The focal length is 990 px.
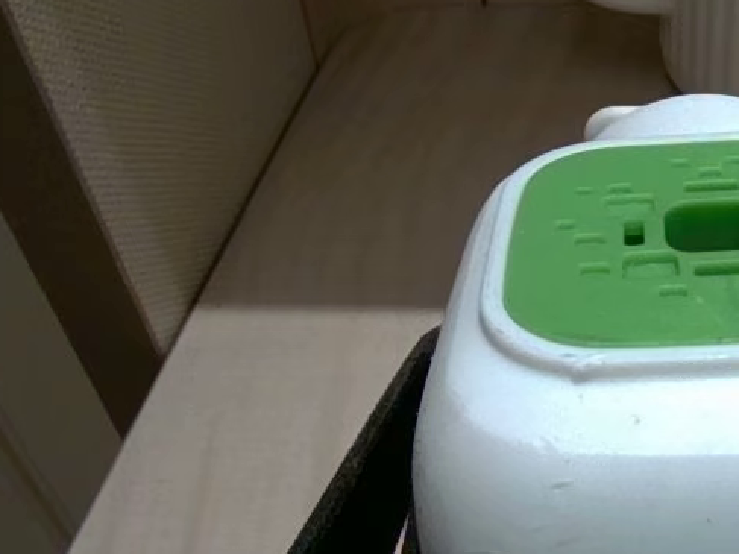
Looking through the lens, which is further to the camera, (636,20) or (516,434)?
(636,20)

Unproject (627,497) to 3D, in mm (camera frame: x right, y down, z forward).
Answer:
(16, 14, 59)

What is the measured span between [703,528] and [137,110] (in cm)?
15.8

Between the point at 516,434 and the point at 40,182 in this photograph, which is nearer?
the point at 516,434

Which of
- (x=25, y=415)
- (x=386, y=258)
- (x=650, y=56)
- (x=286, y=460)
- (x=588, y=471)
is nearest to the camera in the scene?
(x=588, y=471)

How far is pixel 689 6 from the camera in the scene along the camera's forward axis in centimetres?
23.5

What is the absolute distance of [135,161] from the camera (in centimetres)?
19.6

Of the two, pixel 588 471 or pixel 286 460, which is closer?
pixel 588 471

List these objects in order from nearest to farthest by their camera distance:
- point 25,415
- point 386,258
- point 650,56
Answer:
point 386,258 < point 650,56 < point 25,415

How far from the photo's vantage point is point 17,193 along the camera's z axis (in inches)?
7.49

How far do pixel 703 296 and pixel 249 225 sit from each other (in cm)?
17.4

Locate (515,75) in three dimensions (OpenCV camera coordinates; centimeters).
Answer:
(3.9, -5.4, 27.2)

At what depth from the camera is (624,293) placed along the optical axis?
0.068 m

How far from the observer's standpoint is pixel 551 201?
80mm

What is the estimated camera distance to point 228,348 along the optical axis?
20.1 cm

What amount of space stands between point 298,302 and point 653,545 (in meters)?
0.153

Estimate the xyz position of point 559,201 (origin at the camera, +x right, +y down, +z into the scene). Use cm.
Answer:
(1.5, -0.6, 8.0)

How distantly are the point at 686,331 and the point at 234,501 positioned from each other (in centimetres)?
11.8

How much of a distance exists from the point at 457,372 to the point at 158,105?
0.480 ft

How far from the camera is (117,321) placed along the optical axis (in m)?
0.204

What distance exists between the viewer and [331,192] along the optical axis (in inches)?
9.39

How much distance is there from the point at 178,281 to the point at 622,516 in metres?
0.160

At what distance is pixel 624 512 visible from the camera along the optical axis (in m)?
0.059
